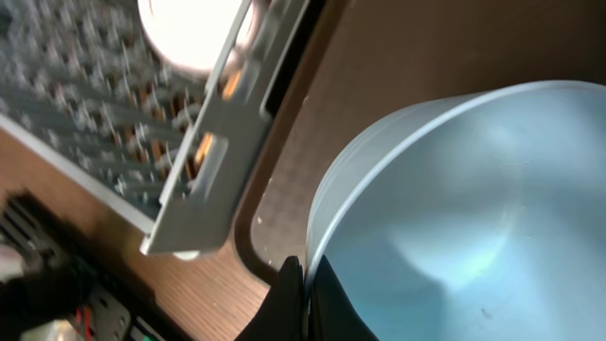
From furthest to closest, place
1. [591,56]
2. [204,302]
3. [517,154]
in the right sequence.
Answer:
[204,302], [591,56], [517,154]

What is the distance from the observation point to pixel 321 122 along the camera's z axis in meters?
0.30

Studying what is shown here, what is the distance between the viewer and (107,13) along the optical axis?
40.8 cm

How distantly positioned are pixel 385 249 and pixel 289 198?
16.8 centimetres

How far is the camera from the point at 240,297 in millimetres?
317

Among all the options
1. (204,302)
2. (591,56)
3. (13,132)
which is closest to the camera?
(591,56)

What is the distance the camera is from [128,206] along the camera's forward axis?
1.128 feet

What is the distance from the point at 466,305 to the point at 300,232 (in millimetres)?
173

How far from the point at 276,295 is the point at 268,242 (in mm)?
245

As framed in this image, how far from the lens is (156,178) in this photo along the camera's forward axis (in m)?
0.36

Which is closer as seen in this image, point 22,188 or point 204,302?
point 204,302

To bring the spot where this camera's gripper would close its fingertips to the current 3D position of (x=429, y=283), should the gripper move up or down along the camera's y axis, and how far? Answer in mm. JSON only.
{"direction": "down", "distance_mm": 21}

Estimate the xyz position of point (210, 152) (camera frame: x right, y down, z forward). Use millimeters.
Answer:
(-76, -14, 263)

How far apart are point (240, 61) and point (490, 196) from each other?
0.20 meters

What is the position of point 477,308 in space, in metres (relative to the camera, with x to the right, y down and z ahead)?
(0.082, 0.064, 0.140)

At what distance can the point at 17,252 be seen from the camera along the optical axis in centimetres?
42.0

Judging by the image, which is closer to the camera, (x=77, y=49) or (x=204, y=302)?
(x=204, y=302)

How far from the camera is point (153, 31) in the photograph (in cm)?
24.6

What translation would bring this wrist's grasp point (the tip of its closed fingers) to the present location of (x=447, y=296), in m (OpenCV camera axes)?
(0.070, 0.026, 0.051)

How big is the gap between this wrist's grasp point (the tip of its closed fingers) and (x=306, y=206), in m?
0.20

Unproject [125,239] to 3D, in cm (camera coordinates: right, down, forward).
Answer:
(-21.9, 8.8, 38.3)

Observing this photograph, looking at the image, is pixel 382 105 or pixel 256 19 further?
pixel 382 105

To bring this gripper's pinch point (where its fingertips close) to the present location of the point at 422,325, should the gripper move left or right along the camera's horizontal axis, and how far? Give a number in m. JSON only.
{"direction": "right", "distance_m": 0.057}

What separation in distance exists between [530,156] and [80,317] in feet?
1.52

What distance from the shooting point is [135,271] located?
1.224 feet

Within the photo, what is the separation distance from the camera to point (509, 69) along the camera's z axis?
24.5 centimetres

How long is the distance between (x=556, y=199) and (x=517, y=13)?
19.4 cm
